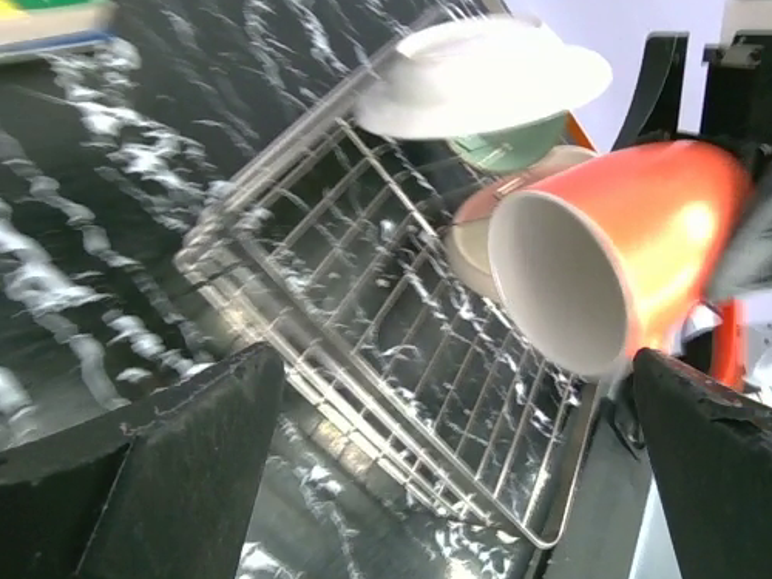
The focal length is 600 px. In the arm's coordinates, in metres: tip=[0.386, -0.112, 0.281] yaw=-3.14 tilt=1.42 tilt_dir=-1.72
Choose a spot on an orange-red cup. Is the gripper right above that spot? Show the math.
Orange-red cup: at (647, 243)
Going straight down, the gripper lands at: (104, 483)
Offset right in the image ≈ 0.083 m
Offset up in the image ≈ 0.064 m
Image right, in the arm's axes = (cos(yaw), sin(yaw)) = (cos(-3.14), sin(-3.14)) = (-1.000, -0.002)
Image up, in the arm's axes = (-sin(yaw), cos(yaw)) = (0.002, -1.000)
Move = offset right * image right + offset up * image up = 0.083 * (-1.000, -0.002) + 0.064 * (0.002, -1.000) = (-0.083, -0.064) m
New position = tip + move = (0.386, -0.112) + (-0.083, -0.064) = (0.303, -0.176) m
Length of the move = sqrt((-0.083)^2 + (-0.064)^2) = 0.105 m
Lined up (within 0.02 m)? 0.105 >= 0.02, so no
